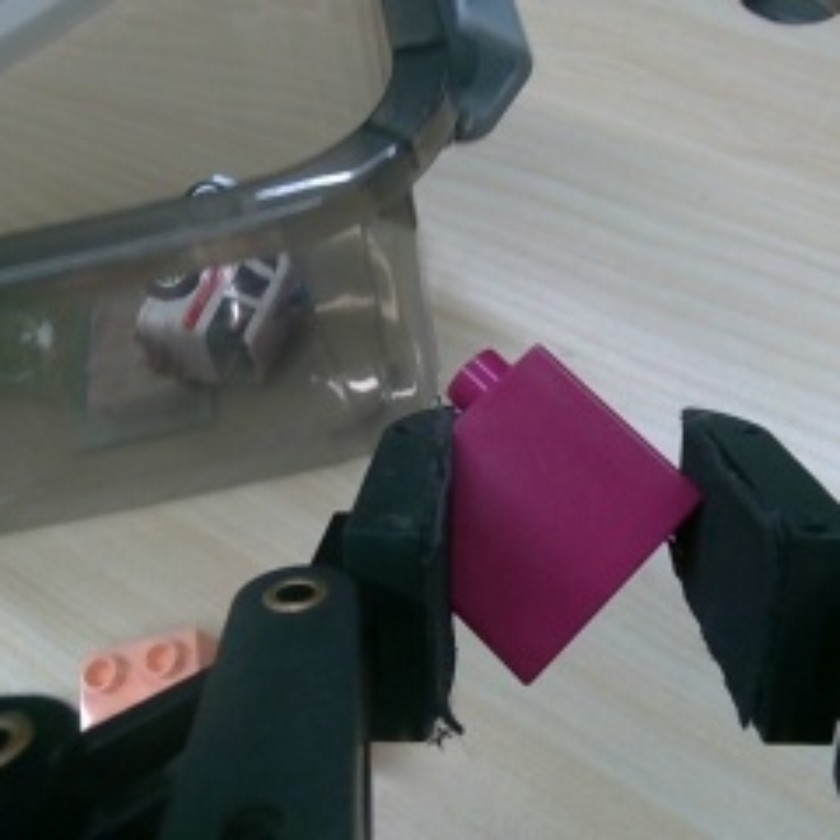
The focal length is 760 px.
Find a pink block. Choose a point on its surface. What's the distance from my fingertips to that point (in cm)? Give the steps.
Where the fingertips would meet: at (562, 464), depth ≈ 11.2 cm
Pink block: at (572, 498), depth ≈ 9.3 cm
Ahead = object depth − fingertip depth = 9.3 − 11.2 = -1.9 cm
Right of the fingertips ≈ 0.0 cm
Down from the fingertips ≈ 0.3 cm
Distance = √(ahead² + right² + down²) = √((-1.9)² + 0.0² + 0.3²) = 1.9 cm
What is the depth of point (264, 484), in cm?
24.3
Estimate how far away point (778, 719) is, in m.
0.077
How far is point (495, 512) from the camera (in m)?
0.092
